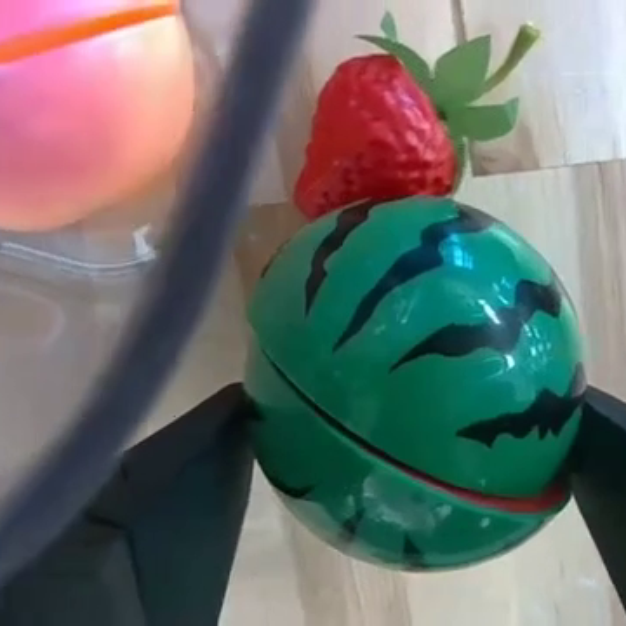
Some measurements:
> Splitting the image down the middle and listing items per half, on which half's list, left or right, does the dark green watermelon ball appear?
right
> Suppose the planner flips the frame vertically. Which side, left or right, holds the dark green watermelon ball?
right
